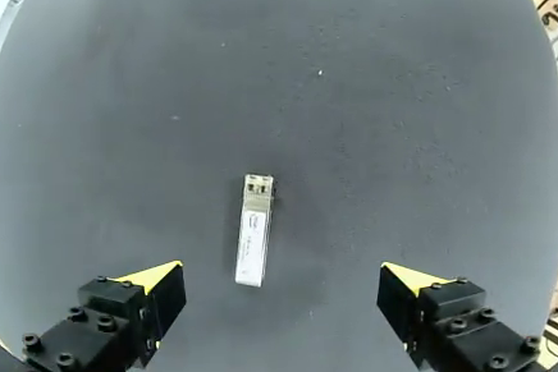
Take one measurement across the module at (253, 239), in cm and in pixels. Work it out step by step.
Actual span ≈ 5.6 cm
Opposite edges: (249, 285), (260, 175)
Span in the image = sqrt((260 - 249)^2 + (285 - 175)^2) = 111 px
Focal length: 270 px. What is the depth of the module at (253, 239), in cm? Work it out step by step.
Distance = focal length * actual span / span in the image = 270 * 5.6 / 111 = 13.6 cm
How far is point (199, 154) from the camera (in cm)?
14.2
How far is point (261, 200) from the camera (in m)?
0.129
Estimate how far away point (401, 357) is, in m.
0.114
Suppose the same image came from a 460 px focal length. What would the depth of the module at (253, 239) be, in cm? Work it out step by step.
Distance = focal length * actual span / span in the image = 460 * 5.6 / 111 = 23.2 cm
